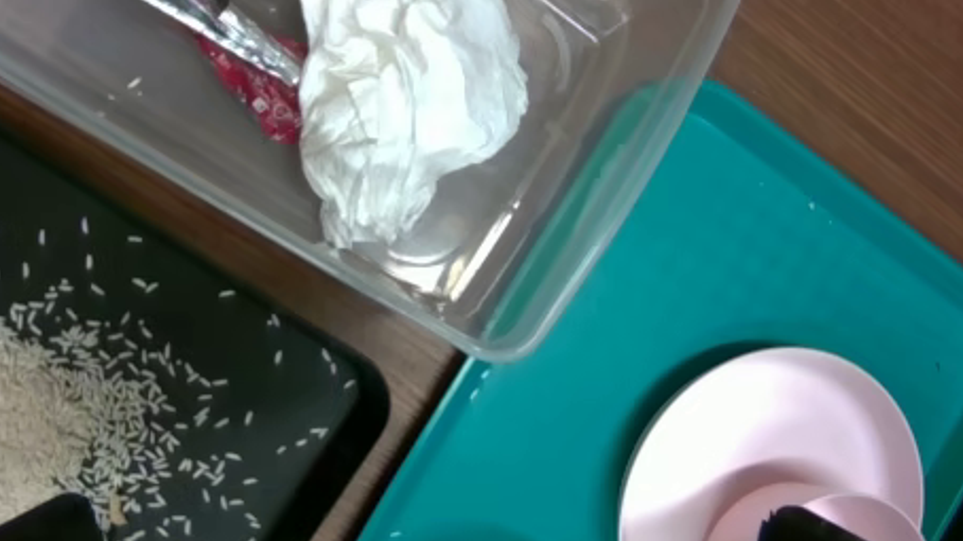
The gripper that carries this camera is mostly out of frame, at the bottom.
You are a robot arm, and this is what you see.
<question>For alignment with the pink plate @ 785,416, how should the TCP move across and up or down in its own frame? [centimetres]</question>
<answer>20 centimetres right; 16 centimetres down.</answer>
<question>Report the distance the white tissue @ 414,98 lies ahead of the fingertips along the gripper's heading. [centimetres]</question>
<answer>23 centimetres.</answer>
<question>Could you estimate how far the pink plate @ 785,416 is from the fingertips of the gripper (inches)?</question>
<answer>14 inches.</answer>
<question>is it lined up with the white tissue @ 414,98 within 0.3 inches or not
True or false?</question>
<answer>False.</answer>
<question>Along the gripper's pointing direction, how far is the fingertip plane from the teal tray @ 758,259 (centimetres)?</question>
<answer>28 centimetres.</answer>
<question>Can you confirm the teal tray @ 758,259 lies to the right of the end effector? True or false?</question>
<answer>True.</answer>
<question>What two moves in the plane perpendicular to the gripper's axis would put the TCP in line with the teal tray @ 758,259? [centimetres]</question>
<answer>18 centimetres right; 8 centimetres down.</answer>
